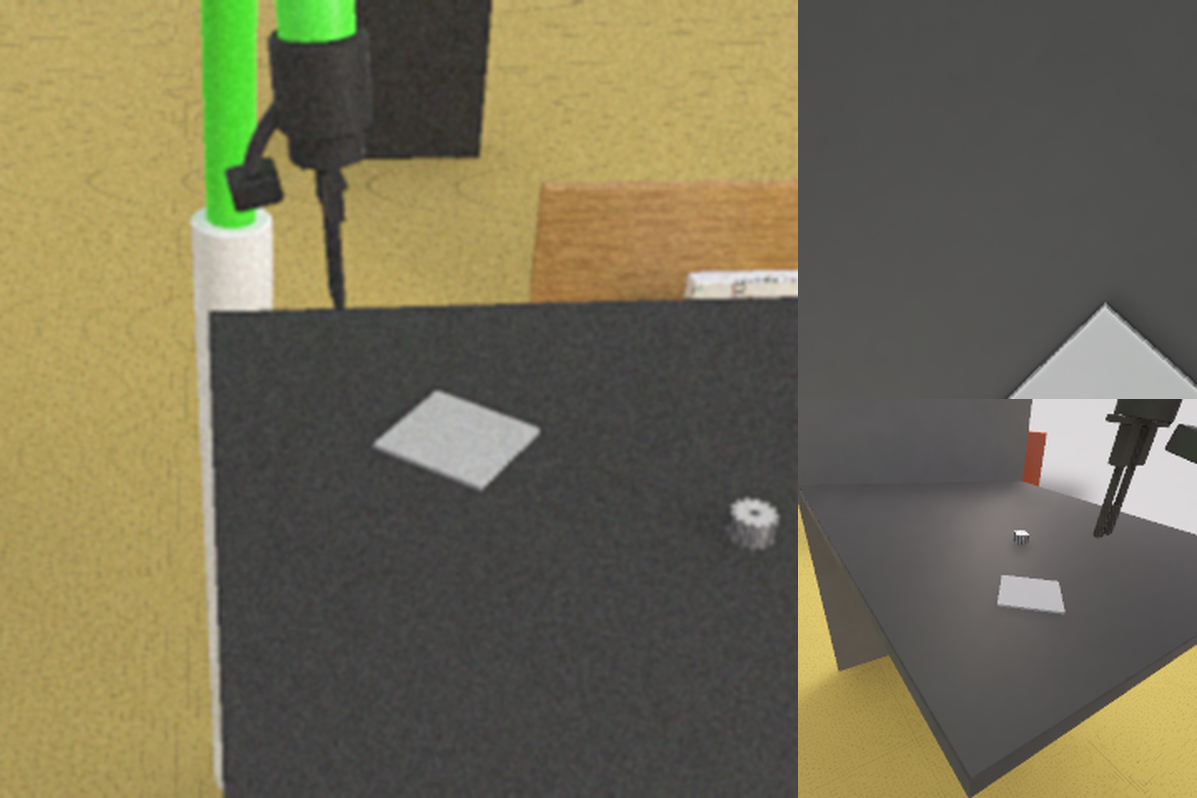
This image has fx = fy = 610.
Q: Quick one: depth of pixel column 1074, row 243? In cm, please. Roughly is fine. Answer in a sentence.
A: It's roughly 25 centimetres from the lens.
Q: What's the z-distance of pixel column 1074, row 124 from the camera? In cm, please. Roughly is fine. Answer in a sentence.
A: The depth is 24 centimetres.
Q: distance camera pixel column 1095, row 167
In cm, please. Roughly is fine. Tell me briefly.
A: Somewhere near 24 centimetres.
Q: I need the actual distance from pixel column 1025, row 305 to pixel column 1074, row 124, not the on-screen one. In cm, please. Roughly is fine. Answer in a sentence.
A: My estimate is 8 centimetres.
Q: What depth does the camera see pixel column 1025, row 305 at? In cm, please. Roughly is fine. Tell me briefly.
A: Looks like 26 centimetres.
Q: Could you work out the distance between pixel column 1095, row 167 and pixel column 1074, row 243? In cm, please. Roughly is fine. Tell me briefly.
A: Straight line: 3 centimetres.
